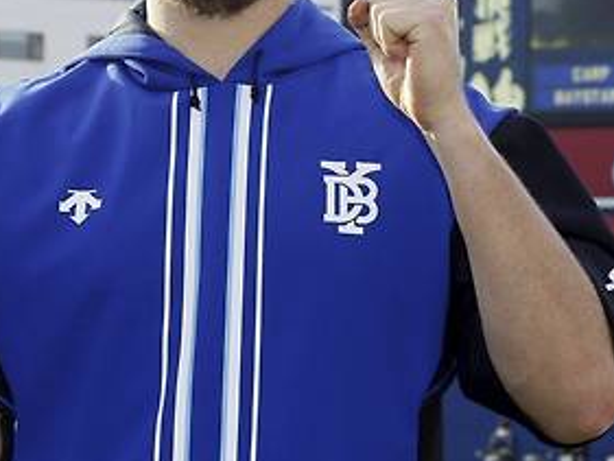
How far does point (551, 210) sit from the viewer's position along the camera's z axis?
3.14 metres

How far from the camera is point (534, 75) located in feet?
112

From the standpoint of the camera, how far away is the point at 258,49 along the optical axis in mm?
3128

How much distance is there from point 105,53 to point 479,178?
24.2 inches

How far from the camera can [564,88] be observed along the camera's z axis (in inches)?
1349

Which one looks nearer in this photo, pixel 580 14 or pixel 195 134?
pixel 195 134

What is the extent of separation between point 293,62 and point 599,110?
103 ft

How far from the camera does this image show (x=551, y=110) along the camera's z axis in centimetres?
3434

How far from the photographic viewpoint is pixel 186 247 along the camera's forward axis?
9.71ft

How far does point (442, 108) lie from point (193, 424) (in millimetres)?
522

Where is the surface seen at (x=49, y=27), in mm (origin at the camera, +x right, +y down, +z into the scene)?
(-9101, -7175, 79044)

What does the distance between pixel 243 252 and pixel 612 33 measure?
31.3m

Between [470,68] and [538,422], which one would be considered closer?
[538,422]

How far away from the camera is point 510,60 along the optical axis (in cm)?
3407

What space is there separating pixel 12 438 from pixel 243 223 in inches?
17.3

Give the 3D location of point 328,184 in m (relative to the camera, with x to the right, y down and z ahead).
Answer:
(0.03, -0.06, 3.02)

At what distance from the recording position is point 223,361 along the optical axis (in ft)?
9.56

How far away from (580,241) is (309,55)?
1.50 ft

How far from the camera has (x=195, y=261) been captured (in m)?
2.95

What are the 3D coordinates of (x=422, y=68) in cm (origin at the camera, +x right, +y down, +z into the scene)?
(15, -21, 293)

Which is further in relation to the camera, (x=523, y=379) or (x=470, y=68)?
(x=470, y=68)
